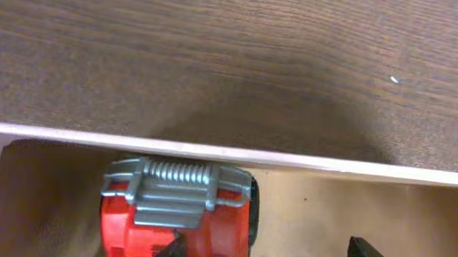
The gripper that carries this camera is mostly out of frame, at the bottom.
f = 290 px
(1) How far ahead of your fingertips is the red toy truck at (178, 212), counting only the way the gripper faces?
Solution: 0.7 inches from the fingertips.
(2) Is the gripper to the left of the red toy truck at (178, 212) in the image? Reply YES or NO.
Solution: NO
